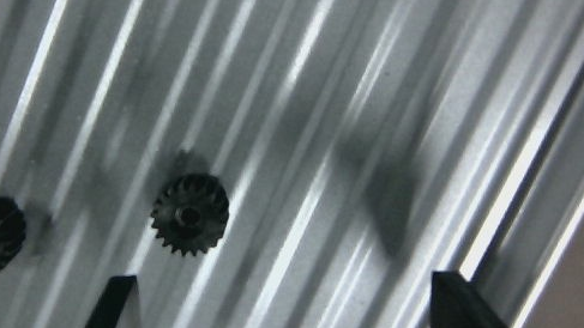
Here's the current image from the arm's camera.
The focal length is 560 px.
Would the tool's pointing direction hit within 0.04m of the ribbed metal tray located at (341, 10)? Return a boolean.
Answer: false
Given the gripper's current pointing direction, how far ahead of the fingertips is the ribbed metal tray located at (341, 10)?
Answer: Around 7mm to go.
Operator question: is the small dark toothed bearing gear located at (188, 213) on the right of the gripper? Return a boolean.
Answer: false
